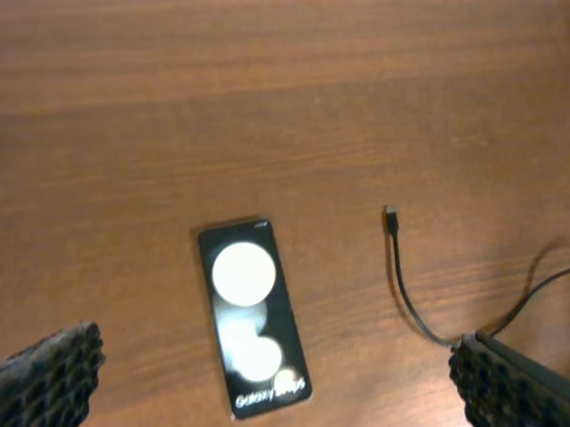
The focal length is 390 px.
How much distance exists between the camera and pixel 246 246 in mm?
364

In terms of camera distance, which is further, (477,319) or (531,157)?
(531,157)

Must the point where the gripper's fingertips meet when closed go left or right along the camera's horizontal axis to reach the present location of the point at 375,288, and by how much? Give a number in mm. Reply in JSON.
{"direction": "right", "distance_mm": 89}

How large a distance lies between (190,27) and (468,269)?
0.40 m

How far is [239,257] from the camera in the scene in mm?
359

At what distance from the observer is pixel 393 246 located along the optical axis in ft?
1.29

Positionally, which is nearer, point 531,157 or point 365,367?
point 365,367

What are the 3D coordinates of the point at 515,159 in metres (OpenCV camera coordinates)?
(0.277, -0.065, 0.458)

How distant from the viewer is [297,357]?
0.34 metres

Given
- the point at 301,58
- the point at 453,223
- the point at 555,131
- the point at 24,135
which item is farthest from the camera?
the point at 555,131

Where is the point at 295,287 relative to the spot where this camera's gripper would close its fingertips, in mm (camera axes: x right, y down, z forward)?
(10, 36, 267)

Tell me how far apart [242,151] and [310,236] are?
0.367ft

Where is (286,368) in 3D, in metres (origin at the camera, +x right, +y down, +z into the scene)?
(0.002, 0.135, 0.335)

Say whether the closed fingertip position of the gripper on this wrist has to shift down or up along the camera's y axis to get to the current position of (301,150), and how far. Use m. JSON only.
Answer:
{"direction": "up", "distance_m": 0.101}

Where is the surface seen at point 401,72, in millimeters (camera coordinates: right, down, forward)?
(143, -172, 469)

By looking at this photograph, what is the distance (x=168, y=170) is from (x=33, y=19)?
0.22 meters

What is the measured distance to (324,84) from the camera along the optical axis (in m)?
0.44

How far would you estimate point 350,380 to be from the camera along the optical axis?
0.34 m

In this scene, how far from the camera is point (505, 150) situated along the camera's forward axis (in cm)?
46.0

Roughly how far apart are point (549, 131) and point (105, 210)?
0.53 m

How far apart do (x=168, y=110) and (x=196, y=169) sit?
2.82 inches

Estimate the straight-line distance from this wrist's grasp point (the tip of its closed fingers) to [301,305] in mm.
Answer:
268

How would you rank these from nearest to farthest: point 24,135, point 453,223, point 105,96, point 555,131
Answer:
point 24,135 → point 105,96 → point 453,223 → point 555,131

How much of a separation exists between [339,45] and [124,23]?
0.807ft

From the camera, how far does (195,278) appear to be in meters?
0.35

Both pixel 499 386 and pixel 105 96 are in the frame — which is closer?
pixel 499 386

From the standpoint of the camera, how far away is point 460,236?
16.19 inches
